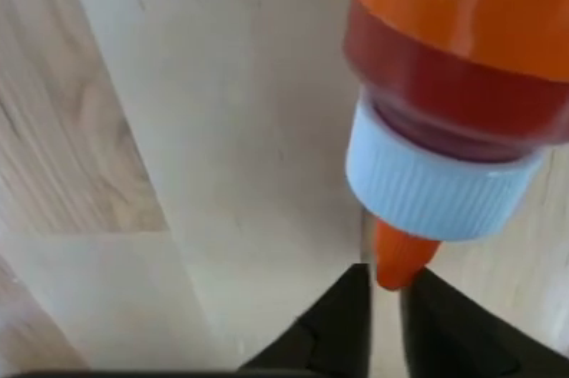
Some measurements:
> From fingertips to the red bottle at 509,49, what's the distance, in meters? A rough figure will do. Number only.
0.07
